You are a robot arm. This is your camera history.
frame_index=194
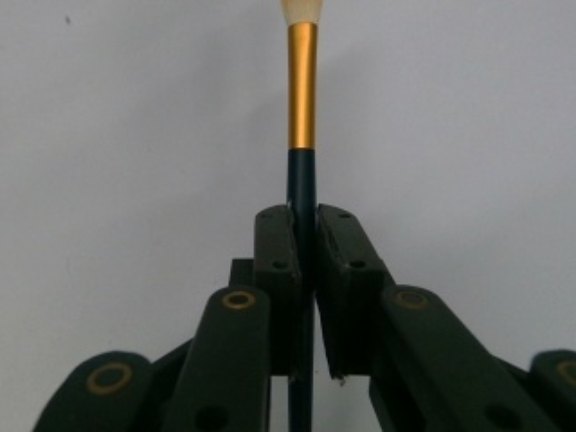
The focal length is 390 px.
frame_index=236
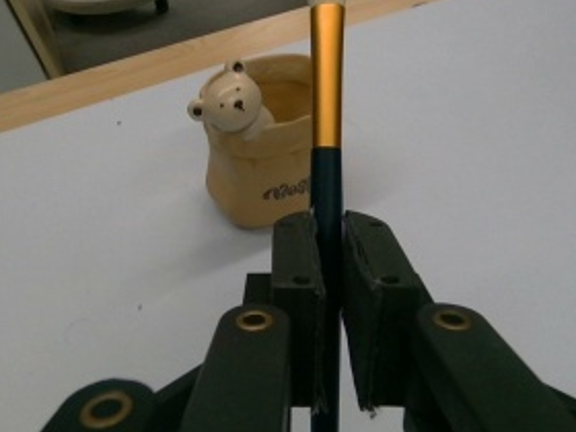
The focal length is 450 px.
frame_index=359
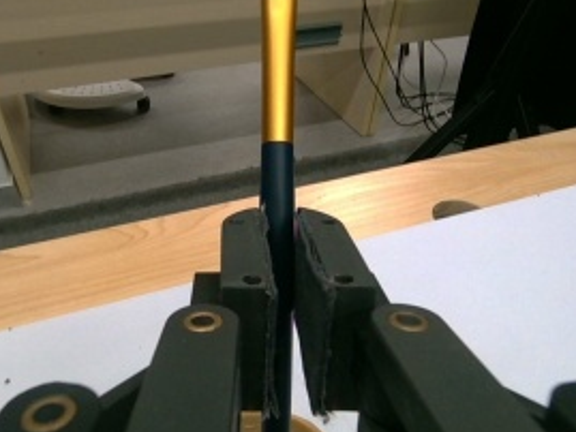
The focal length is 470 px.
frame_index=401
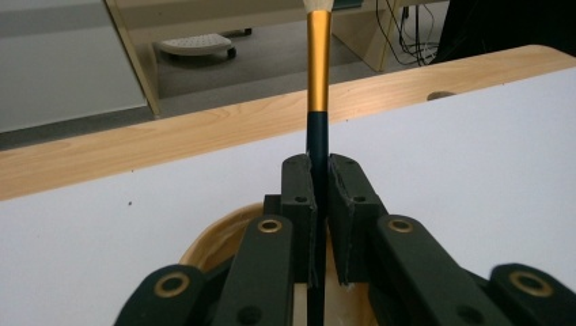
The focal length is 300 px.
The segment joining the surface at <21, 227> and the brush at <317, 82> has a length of 24.4 centimeters.
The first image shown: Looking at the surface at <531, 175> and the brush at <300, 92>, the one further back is the surface at <531, 175>.
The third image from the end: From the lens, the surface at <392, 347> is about 8.0 centimeters away.
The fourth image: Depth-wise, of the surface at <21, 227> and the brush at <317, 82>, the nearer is the brush at <317, 82>.
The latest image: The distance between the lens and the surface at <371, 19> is 149.3 centimeters.
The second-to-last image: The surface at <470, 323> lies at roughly 28.8 centimeters from the camera.
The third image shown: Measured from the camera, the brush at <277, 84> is 9.9 centimeters away.
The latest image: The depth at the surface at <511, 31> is 106.6 centimeters.
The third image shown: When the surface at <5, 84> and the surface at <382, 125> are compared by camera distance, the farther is the surface at <382, 125>.
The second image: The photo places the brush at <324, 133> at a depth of 9.8 centimeters.
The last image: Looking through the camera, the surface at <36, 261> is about 19.3 centimeters away.
